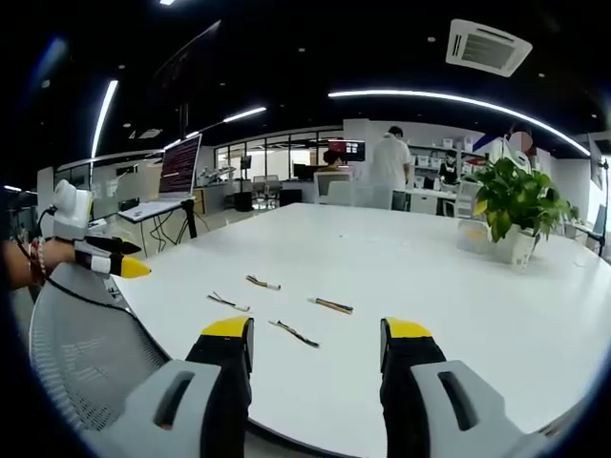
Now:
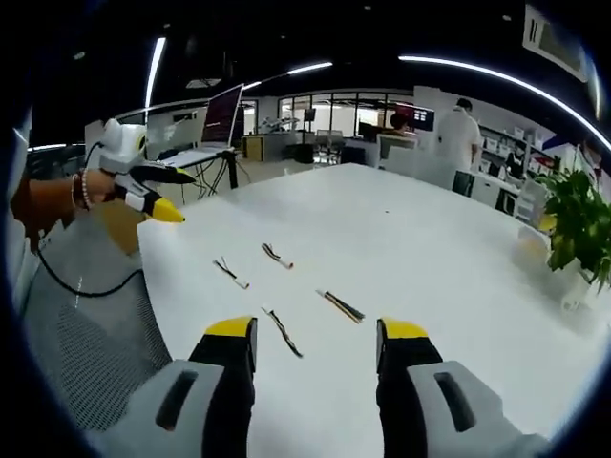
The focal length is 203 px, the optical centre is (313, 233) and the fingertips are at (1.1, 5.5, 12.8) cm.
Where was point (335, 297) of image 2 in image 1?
[325, 301]
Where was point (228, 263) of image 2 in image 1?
[222, 295]
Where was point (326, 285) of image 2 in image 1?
[313, 294]
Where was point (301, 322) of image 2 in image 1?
[306, 323]
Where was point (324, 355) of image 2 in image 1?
[334, 343]
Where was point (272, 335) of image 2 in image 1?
[284, 338]
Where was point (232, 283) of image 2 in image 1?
[233, 310]
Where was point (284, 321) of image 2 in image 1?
[291, 326]
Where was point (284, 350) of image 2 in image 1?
[299, 345]
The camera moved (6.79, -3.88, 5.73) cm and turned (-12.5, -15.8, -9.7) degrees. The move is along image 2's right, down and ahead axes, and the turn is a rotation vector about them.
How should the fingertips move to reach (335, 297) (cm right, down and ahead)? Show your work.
In image 1: (325, 301)
Lens distortion: small
With the camera's turn undone = (325, 301) rotated by (12.5, 15.8, 9.7) degrees = (373, 262)
Shift in x = 373 - 335 = 38 px
Pixels from centre = 373 - 313 = 60 px
Depth = (focal length * move right - pixels from centre * move ahead) / shift = (203 * 6.79 - 60 * 5.73) / 38 = (1378.37 - 343.8) / 38 = 1034.57 / 38 = 27.2 cm
Right of the camera: about 3.1 cm
Down from the camera: about 9.0 cm
Offset = (right, down, depth) - fingertips = (3.1, 9.0, 27.2) - (1.1, 5.5, 12.8) = (2.0, 3.5, 14.4) cm
If I closed now, would that point be between the fingertips? no
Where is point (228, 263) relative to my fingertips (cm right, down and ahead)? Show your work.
In image 1: (222, 295)
Lens distortion: too large to triangulate
Estimated depth: about 33.3 cm
Right of the camera: about -14.9 cm
Down from the camera: about 5.4 cm
Offset = (right, down, depth) - fingertips = (-14.9, 5.4, 33.3) - (1.1, 5.5, 12.8) = (-16.0, -0.1, 20.5) cm
If I closed now, would that point be between the fingertips? no
